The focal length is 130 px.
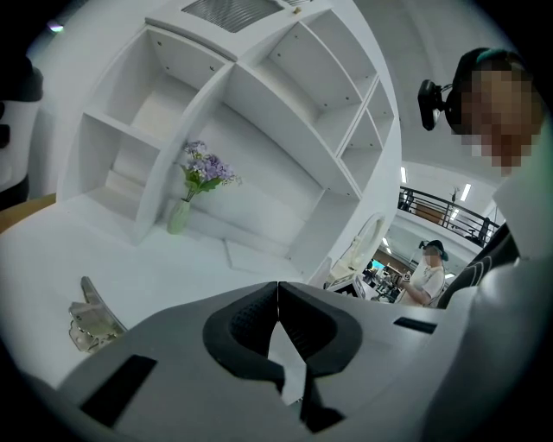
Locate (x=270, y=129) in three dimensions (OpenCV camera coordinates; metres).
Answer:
(-0.028, -0.362, 0.454)

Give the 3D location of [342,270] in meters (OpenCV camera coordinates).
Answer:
(0.694, 0.523, 1.252)

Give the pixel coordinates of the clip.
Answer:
(91,312)

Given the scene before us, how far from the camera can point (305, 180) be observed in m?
0.699

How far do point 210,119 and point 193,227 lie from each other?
44.1 cm

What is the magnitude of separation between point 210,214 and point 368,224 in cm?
151.6

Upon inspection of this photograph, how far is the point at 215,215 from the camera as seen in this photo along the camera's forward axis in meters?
0.542

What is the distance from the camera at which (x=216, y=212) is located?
53.9 cm

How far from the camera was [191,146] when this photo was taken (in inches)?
11.38

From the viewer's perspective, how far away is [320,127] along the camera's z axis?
524mm

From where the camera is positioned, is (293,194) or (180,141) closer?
(180,141)

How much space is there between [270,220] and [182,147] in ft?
1.637

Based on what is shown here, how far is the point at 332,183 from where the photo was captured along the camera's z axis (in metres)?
0.622

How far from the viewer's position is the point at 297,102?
1.641 ft

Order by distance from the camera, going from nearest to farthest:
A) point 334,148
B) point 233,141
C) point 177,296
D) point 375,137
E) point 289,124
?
1. point 177,296
2. point 289,124
3. point 334,148
4. point 233,141
5. point 375,137

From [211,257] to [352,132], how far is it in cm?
70.1

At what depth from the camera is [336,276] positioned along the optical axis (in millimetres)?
1188

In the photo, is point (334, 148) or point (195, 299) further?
point (334, 148)
